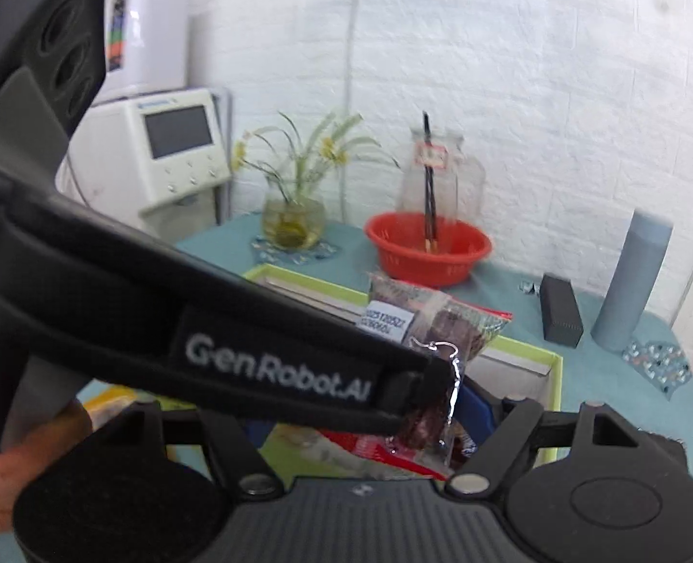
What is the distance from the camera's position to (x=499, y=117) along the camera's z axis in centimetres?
48.9

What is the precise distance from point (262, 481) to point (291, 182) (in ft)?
1.852

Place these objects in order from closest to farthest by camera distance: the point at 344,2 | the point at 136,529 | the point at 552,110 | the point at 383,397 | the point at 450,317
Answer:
the point at 136,529
the point at 383,397
the point at 450,317
the point at 552,110
the point at 344,2

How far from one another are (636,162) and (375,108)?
1.475ft

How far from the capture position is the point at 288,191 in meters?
0.587

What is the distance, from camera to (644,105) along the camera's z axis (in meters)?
0.355

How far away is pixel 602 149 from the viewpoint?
42.4cm

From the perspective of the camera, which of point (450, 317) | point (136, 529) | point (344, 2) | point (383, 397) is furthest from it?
point (344, 2)

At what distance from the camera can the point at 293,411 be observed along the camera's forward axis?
0.054m

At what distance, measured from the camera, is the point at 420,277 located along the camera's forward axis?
487mm

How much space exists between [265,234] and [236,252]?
6.0cm

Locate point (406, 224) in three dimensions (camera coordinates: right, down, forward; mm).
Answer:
(94, -90, 557)

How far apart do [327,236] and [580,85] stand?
0.509 m

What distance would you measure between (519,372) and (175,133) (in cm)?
71.7

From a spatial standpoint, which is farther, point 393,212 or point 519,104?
point 393,212

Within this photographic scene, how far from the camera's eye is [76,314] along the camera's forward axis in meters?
0.036

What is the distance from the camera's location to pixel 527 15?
0.388 meters

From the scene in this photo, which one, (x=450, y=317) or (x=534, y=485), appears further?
(x=450, y=317)

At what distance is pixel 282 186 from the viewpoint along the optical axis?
1.902ft

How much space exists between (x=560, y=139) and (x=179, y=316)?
58.3 centimetres

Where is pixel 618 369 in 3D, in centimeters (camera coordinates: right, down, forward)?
(34.0, 10.9, 34.8)

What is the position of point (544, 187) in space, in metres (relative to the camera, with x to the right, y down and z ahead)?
(0.312, -0.153, 0.498)
